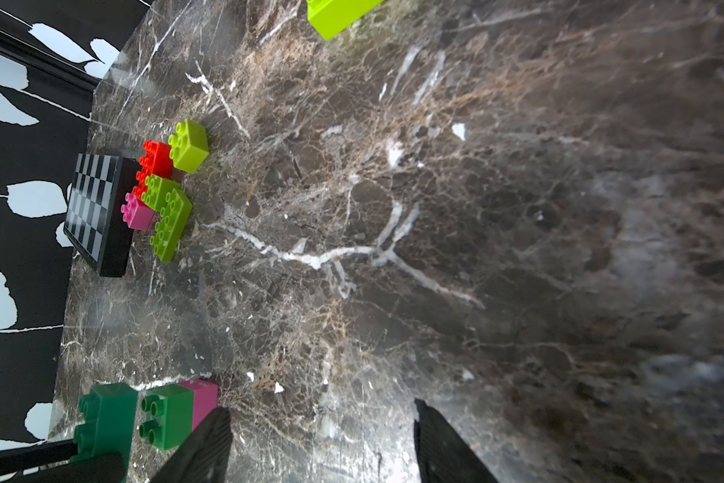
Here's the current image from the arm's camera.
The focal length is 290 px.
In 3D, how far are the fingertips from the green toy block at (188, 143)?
0.248 meters
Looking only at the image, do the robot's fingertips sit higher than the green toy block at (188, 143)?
no
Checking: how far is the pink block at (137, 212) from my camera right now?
0.328 meters
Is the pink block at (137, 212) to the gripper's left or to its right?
left
